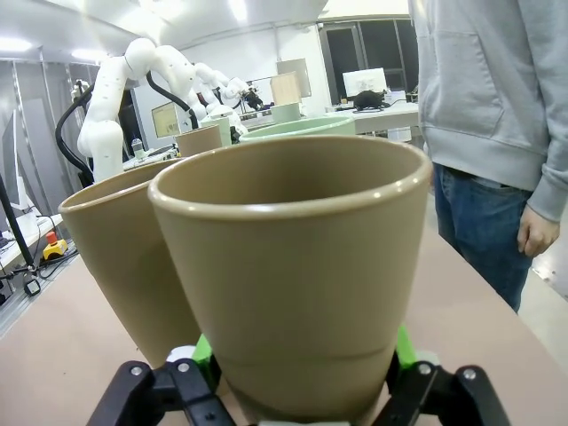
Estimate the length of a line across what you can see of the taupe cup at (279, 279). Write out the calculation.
True size ≈ 5.8 cm
Edge pixels: (181, 279), (412, 279)
Apparent size = 412 - 181 = 231 px
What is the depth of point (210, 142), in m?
0.560
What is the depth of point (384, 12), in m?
5.079
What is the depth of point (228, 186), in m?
0.115
